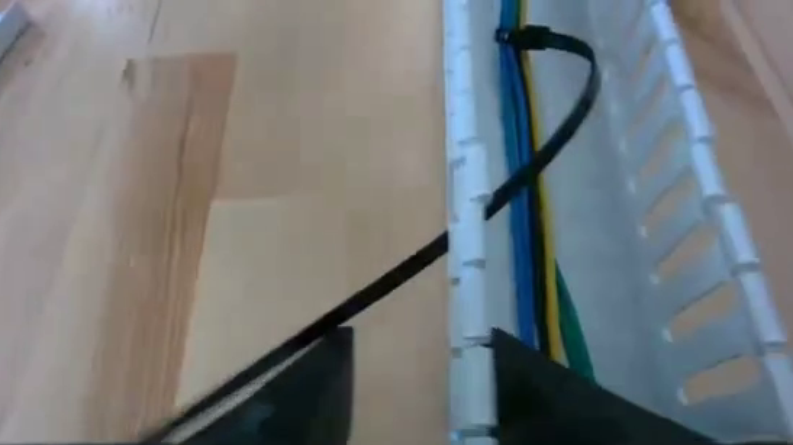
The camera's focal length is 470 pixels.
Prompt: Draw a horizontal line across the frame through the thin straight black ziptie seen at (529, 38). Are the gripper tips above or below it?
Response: Below.

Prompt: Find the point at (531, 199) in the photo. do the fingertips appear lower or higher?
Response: Lower.

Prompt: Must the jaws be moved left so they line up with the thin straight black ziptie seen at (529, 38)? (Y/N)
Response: N.

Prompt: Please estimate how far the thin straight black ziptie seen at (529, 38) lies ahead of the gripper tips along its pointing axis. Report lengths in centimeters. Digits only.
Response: 9.5

